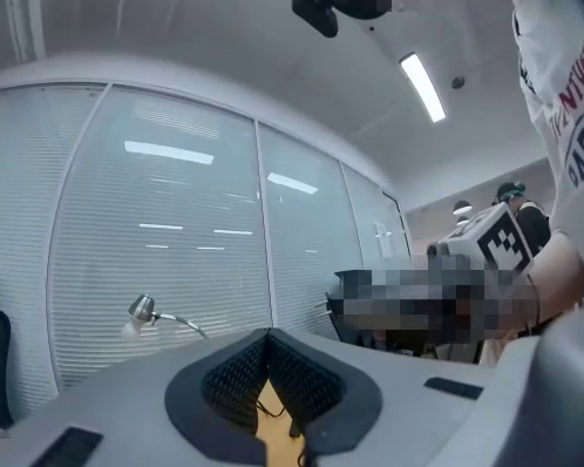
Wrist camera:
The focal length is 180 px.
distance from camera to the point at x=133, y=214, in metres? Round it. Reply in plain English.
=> From where the picture was taken, the point at x=133, y=214 is about 0.61m away.
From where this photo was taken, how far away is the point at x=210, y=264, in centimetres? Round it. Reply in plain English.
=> The point at x=210, y=264 sits 79cm from the camera.
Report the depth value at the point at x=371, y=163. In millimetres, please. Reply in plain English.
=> Along the camera's viewing axis, the point at x=371, y=163 is 2738mm out.
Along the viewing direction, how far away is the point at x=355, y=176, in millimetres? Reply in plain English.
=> From the viewpoint of this photo, the point at x=355, y=176 is 2148mm away.
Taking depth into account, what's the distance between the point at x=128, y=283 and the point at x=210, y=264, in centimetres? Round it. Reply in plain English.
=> The distance of the point at x=128, y=283 from the point at x=210, y=264 is about 38cm.
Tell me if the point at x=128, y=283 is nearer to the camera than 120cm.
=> yes
